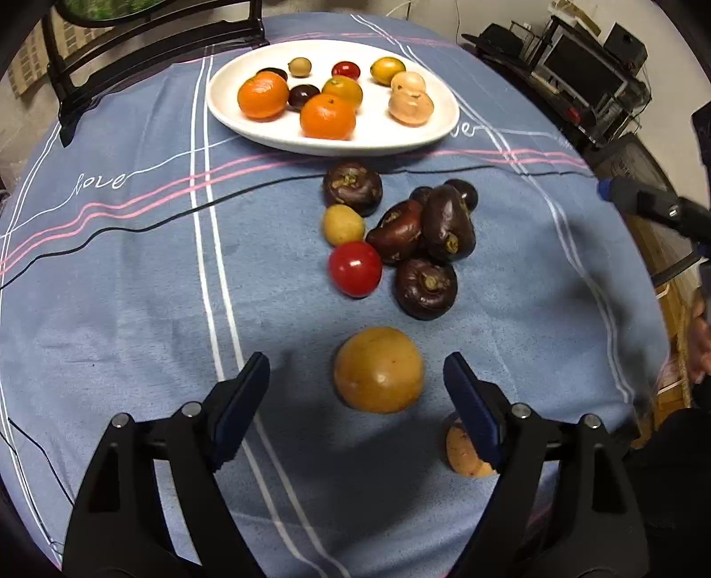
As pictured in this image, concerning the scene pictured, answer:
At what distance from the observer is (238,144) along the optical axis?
0.655ft

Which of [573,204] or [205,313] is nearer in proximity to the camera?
[205,313]

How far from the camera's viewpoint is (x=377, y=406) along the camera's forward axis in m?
0.119

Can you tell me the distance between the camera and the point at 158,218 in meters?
0.163

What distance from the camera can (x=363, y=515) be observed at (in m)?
0.110

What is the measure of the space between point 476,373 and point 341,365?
8.8 cm

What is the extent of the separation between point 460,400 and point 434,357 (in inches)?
2.56

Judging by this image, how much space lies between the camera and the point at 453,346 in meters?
0.159

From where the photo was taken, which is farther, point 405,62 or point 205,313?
point 405,62

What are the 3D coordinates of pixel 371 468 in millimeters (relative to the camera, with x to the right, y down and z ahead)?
(9, 101, 124)

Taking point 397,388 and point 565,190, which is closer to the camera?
point 397,388

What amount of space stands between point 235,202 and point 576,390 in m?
0.309

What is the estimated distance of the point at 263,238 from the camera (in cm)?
17.3

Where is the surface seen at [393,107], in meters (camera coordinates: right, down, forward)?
(0.037, -0.168, 0.222)

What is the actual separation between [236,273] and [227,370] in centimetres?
6.0

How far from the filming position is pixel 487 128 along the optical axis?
26.4cm

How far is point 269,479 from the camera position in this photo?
11.3cm

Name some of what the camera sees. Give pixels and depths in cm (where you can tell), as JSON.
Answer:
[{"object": "round yellow-orange fruit", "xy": [378, 369], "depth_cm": 12.0}, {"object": "red tomato", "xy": [354, 267], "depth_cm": 14.8}, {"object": "pale orange fruit", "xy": [462, 453], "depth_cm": 11.4}, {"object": "small yellow fruit", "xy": [341, 224], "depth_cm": 16.2}, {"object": "white plate", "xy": [275, 134]}]
